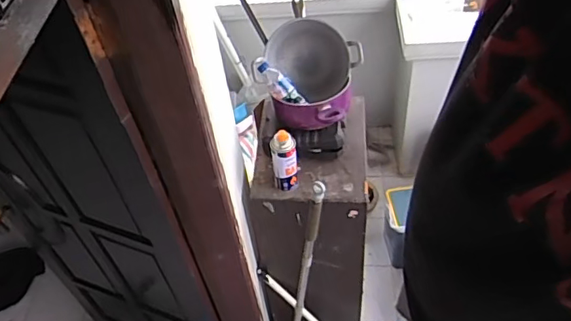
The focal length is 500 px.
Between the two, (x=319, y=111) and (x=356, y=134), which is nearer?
(x=319, y=111)

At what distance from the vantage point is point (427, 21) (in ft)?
8.161

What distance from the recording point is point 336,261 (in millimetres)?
1606

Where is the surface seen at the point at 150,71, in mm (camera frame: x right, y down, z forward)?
(-269, -179, 1005)

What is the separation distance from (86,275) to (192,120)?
1.089 m

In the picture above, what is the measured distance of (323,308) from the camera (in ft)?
6.524

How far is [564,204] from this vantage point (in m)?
0.235

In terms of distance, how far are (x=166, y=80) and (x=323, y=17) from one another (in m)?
1.782

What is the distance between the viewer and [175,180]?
48.78 inches

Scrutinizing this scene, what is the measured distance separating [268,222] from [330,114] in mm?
379

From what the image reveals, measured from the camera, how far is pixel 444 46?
7.849 feet

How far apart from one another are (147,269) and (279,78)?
115.6 centimetres

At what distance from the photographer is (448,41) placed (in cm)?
237.9

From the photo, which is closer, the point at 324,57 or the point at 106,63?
the point at 106,63

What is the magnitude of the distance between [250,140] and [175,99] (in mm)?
1623

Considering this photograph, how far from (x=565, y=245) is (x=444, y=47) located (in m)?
2.322

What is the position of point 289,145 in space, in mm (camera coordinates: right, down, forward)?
(11, -39, 1342)

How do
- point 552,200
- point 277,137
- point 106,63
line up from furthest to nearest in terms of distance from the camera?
point 277,137 → point 106,63 → point 552,200

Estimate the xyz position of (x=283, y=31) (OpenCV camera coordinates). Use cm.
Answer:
(-0.5, -37.7, 146.9)

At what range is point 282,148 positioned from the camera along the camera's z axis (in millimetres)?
1341

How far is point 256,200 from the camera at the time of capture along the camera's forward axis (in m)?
1.421

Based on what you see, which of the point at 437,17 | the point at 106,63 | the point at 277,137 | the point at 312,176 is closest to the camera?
the point at 106,63

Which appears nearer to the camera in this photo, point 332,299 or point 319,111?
point 319,111
